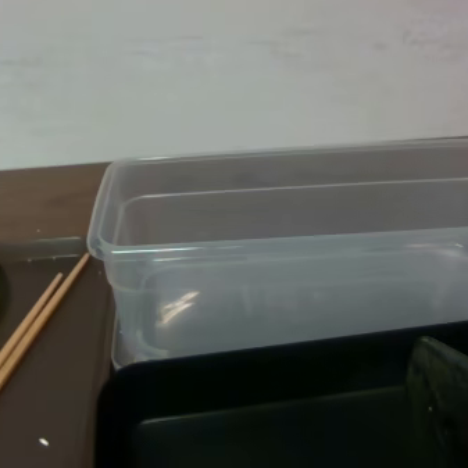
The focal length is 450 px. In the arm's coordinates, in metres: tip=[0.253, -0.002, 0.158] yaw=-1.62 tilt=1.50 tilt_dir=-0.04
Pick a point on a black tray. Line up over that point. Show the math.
Black tray: pixel (299, 404)
Spot straight below the gripper: below the picture
Error right in the picture ≈ 0.057 m
Error up in the picture ≈ 0.114 m
Picture right, in the arm's axes = (cos(yaw), sin(yaw)) = (cos(-1.62), sin(-1.62)) = (-0.049, -0.999)
Picture up, in the arm's axes = (-sin(yaw), cos(yaw)) = (0.999, -0.049)
Move = error right × picture right + error up × picture up = 0.057 × (-0.049, -0.999) + 0.114 × (0.999, -0.049) = (0.111, -0.063) m
Target = tip + move = (0.253, -0.002) + (0.111, -0.063) = (0.364, -0.065) m
Length of the move = √(0.111² + (-0.063)²) = 0.128 m
Lined up before moving (within 0.02 m)? 0.128 ≥ 0.02, so no
